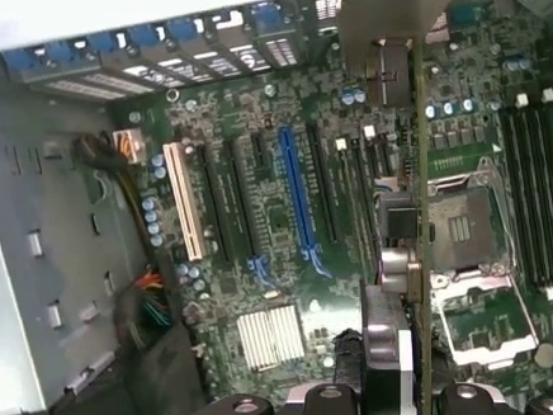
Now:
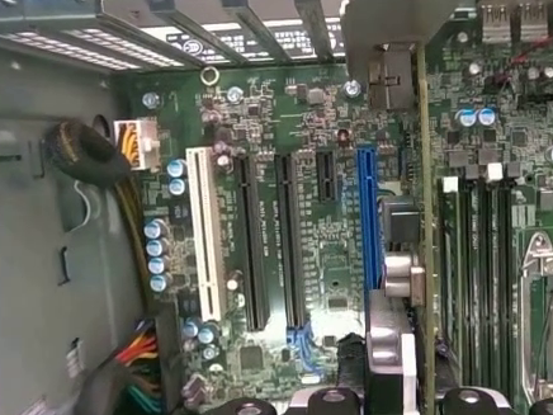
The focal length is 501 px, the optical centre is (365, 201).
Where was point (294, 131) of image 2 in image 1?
[235, 124]
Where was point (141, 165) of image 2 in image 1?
[134, 159]
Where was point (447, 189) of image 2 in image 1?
[339, 148]
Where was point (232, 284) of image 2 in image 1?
[207, 233]
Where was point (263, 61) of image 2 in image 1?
[206, 80]
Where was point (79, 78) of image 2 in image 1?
[86, 107]
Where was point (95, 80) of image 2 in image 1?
[97, 108]
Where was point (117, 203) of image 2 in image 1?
[120, 188]
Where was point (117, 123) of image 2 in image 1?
[115, 134]
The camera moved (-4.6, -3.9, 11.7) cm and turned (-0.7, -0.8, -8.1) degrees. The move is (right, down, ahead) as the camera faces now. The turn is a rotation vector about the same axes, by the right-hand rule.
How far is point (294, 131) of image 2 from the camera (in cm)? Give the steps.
Match in image 1: (235, 124)
Lens distortion: small
With the camera's turn undone = (235, 124) rotated by (0.7, 0.8, 8.1) degrees = (255, 101)
Parallax in x = 255 - 294 = -39 px
Pixels from centre = 255 - 365 = -110 px
Depth = (focal length × move right - pixels from centre × move ahead) / parallax = (501 × (-4.6) - (-110) × 11.7) / (-39) = (-2304.6 - (-1287)) / (-39) = -1017.6 / (-39) = 26.1 cm
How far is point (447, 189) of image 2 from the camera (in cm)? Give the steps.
Match in image 1: (339, 148)
Lens distortion: small
With the camera's turn undone = (339, 148) rotated by (0.7, 0.8, 8.1) degrees = (354, 139)
Parallax in x = 354 - 447 = -93 px
Pixels from centre = 354 - 365 = -11 px
Depth = (focal length × move right - pixels from centre × move ahead) / parallax = (501 × (-4.6) - (-11) × 11.7) / (-93) = (-2304.6 - (-128.7)) / (-93) = -2175.9 / (-93) = 23.4 cm
